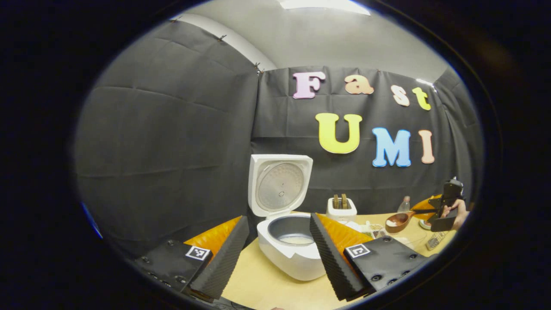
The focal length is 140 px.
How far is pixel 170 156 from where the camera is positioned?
0.545m

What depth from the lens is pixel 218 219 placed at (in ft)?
2.596

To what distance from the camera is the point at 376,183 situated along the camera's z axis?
787mm

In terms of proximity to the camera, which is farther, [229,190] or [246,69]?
[246,69]

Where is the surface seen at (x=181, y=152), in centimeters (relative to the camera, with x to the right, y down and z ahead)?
(-51.6, -2.7, 60.5)

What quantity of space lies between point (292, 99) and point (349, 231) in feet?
3.860

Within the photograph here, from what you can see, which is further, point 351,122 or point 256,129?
point 256,129

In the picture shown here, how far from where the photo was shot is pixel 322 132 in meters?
0.952

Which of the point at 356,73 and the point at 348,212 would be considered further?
the point at 356,73

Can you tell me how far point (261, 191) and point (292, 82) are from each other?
1.146 m

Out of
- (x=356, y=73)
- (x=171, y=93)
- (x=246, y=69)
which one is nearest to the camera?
(x=171, y=93)

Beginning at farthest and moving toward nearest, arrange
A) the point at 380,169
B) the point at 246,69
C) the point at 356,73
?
the point at 246,69, the point at 356,73, the point at 380,169

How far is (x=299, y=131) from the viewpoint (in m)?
1.023

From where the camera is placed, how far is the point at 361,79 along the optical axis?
0.861 m

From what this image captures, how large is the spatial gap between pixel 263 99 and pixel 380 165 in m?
1.189

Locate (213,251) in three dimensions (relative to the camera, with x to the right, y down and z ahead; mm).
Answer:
(-47, 79, 70)

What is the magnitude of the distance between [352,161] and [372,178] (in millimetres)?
214

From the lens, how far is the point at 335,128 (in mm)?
928

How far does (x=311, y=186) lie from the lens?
0.954m

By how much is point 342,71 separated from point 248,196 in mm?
1370

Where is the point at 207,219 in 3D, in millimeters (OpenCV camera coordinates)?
(-453, 460, 718)

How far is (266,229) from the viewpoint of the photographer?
413 mm

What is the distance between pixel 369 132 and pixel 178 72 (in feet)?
4.360
